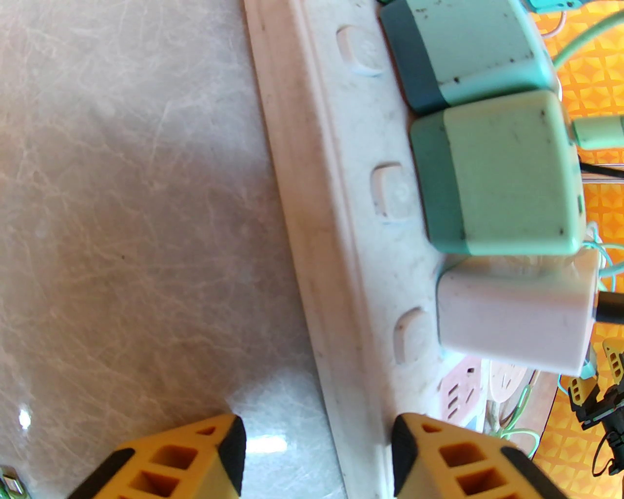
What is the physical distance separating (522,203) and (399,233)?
34 millimetres

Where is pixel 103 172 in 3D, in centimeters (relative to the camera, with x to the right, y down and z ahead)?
(-5.2, -2.2, 6.8)

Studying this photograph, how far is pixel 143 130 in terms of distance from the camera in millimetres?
72

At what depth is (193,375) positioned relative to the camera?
3.33 inches

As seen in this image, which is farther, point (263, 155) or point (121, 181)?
point (263, 155)

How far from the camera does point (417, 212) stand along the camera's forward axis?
8.5 cm

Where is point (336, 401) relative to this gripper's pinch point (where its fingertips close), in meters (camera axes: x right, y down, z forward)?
(0.014, -0.001, 0.005)

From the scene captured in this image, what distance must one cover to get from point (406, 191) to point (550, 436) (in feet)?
2.652

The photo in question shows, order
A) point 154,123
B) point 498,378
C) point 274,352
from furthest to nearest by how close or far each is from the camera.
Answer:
point 498,378 → point 274,352 → point 154,123

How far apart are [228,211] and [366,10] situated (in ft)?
0.241

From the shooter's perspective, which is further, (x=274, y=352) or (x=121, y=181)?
(x=274, y=352)

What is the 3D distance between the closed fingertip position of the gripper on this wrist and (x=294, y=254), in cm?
4.8

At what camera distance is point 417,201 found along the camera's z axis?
0.084 meters

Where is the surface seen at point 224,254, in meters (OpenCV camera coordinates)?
(-0.023, -0.002, 0.088)

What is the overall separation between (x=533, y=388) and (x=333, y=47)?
433 millimetres

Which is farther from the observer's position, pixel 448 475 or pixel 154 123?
pixel 154 123

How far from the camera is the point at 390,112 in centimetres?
7.8

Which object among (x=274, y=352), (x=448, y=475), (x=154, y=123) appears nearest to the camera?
(x=448, y=475)

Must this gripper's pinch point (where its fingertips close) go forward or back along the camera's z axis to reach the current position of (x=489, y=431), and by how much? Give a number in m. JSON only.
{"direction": "forward", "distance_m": 0.125}

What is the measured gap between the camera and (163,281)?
0.259ft

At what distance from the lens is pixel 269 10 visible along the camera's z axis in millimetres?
72

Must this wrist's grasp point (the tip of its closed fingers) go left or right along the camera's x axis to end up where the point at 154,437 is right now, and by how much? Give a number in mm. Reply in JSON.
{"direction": "left", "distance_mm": 34}

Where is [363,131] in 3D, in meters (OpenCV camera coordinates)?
(0.013, -0.031, 0.074)

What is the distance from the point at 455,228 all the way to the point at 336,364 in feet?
0.163

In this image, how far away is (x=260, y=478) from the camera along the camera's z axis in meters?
0.098

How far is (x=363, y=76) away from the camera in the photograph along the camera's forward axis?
0.239 ft
